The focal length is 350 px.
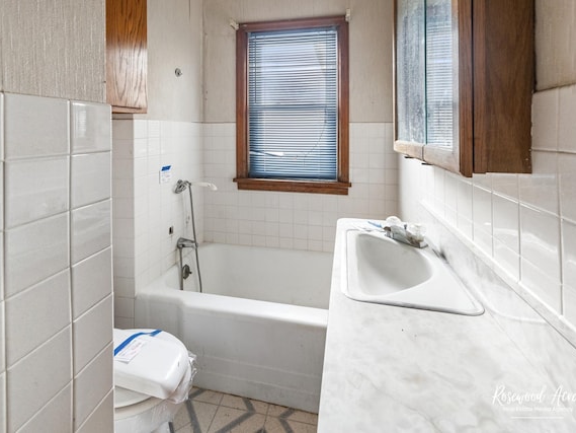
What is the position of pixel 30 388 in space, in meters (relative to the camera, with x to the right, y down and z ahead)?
(-0.34, 0.23, 0.46)

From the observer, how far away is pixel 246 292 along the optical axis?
2852 millimetres

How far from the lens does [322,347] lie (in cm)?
174

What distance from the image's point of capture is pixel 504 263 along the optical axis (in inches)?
34.0

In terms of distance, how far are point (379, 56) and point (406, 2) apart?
130 centimetres

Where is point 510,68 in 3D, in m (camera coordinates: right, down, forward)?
(0.44, -0.29, 0.70)

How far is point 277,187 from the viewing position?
2.83 meters

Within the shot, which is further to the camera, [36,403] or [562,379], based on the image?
[562,379]

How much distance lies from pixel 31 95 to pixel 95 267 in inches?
10.9

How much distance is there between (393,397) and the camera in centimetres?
65

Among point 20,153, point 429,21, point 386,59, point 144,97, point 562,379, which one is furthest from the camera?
point 386,59

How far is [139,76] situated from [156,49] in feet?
3.19

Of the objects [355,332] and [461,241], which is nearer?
[355,332]

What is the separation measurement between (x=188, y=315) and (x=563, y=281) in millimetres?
1713

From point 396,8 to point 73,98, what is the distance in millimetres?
1521

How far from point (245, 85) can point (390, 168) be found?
1.32 m

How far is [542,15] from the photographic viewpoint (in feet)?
2.21

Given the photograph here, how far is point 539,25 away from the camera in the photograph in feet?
2.25

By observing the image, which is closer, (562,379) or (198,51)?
(562,379)

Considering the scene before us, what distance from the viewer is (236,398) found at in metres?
1.90

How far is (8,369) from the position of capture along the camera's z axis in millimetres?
421

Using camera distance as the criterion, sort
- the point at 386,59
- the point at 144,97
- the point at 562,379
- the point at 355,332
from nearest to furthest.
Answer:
the point at 562,379, the point at 355,332, the point at 144,97, the point at 386,59

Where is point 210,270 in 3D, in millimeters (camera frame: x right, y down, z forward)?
(-639, 439, 2850)
